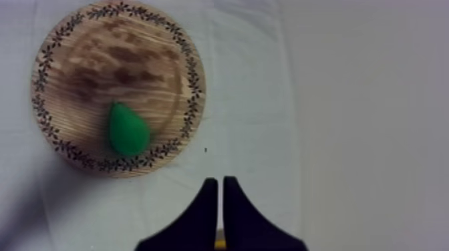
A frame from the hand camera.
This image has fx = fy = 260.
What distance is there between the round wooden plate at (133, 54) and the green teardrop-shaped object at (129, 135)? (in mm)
148 mm

